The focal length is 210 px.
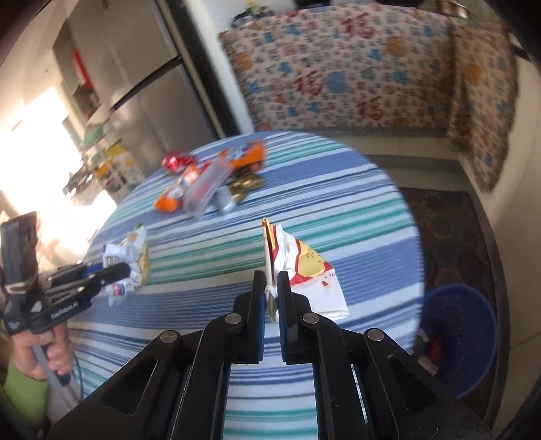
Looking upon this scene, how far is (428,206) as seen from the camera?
71.4 centimetres

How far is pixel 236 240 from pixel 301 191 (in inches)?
4.63

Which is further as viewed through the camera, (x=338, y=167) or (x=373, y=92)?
(x=373, y=92)

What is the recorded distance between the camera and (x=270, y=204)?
11.73 inches

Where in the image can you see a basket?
(463, 338)

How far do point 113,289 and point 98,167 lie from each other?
223.0 centimetres

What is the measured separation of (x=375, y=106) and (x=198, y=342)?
0.94 meters

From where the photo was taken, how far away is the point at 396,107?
2.099 feet

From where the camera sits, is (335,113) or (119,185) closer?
(335,113)

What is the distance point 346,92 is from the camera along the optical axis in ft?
2.23

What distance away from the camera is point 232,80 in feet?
2.47

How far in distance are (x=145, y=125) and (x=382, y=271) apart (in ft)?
4.63

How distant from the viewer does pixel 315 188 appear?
0.30 m

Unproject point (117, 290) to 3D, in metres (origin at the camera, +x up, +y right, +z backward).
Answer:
(-0.074, -0.169, -0.180)

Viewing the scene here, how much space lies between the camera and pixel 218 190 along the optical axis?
11.84 inches

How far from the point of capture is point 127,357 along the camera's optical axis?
0.18m

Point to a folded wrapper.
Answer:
(304, 271)

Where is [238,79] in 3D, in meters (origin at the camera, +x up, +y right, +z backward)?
(0.645, -0.131, -0.763)

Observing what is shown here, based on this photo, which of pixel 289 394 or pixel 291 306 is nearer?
pixel 291 306
